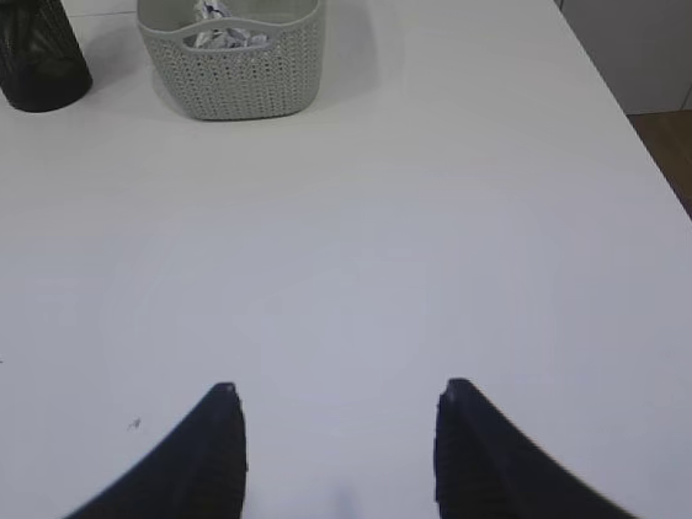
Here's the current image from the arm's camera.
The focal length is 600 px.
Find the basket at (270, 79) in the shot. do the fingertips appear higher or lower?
Lower
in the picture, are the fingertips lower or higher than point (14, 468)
Higher
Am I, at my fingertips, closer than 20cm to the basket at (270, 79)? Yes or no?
No
